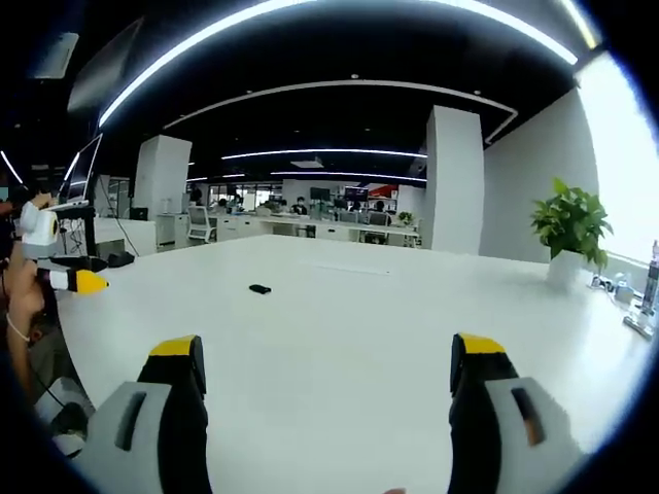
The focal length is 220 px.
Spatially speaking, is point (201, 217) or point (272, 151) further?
point (272, 151)

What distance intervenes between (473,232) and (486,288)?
2478 millimetres

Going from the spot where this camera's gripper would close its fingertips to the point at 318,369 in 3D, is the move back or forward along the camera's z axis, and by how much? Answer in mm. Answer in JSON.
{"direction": "forward", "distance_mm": 80}

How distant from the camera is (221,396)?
0.465 feet

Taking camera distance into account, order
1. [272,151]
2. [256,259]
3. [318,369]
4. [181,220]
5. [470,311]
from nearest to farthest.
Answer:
[318,369]
[470,311]
[256,259]
[181,220]
[272,151]

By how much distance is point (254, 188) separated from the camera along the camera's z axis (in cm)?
521.3

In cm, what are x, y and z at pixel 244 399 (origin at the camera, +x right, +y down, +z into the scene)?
(-7.6, 14.0, 14.7)

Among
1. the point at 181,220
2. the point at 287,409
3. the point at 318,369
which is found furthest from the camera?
the point at 181,220

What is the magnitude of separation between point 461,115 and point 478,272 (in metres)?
2.860

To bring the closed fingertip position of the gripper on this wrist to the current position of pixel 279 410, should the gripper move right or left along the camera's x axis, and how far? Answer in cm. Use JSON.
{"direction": "left", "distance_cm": 5.4}

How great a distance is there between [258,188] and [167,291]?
5319 mm

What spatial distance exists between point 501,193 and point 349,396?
366.2cm

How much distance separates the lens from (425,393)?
165 mm

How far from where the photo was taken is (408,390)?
17.3 centimetres

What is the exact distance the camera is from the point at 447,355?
0.754 feet

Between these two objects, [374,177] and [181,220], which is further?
[374,177]

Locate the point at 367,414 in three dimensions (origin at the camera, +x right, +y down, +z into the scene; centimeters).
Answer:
(3.3, 14.9, 14.5)

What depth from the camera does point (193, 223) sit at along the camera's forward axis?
295.3 centimetres

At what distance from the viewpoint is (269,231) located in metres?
3.052

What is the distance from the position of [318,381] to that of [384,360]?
3.43 inches

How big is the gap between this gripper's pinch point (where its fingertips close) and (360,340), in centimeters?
17.1

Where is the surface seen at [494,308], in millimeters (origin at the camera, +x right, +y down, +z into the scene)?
(383, 148, 377)

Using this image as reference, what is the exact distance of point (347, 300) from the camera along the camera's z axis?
42.6 centimetres

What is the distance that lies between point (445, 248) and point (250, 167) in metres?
4.858

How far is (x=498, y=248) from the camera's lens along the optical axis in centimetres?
255.6

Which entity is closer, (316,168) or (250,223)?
(250,223)

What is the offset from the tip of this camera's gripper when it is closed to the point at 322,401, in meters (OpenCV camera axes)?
(-0.017, 0.088, 0.032)
